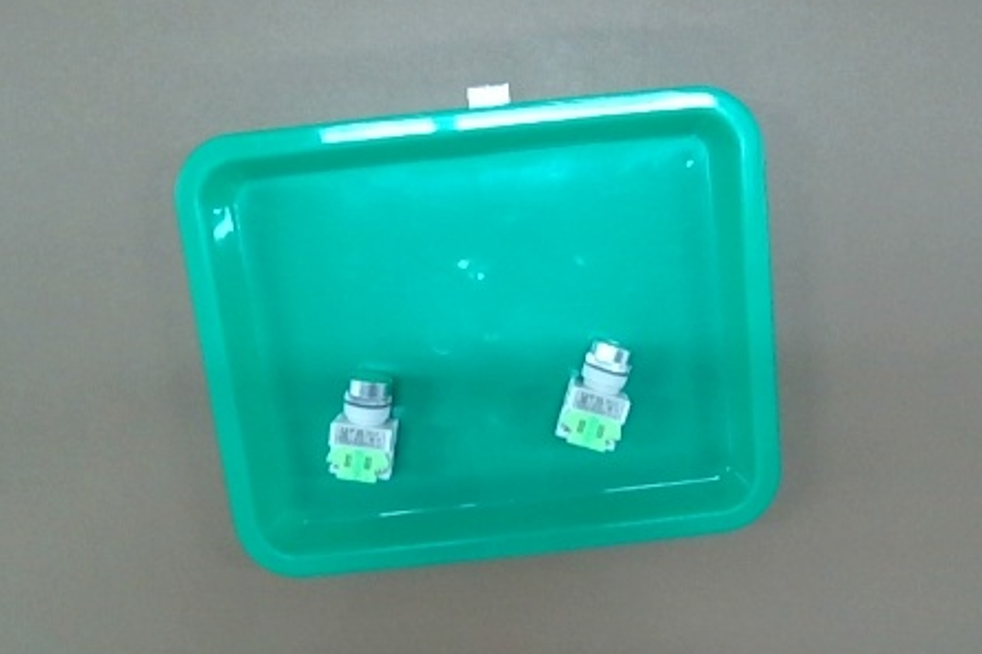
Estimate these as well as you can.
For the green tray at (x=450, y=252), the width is 0.328 meters.
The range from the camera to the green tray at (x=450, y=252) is 0.512 meters.
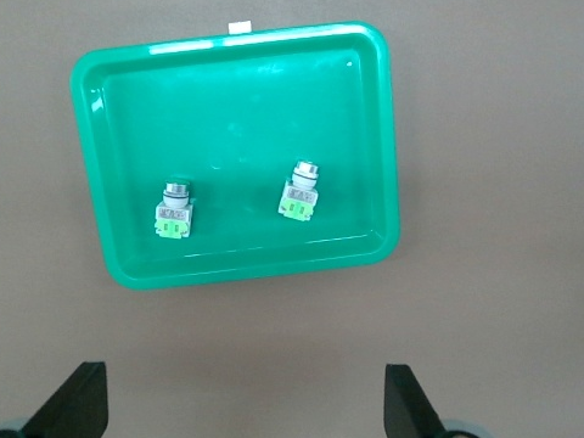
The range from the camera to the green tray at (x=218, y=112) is 0.520 meters.
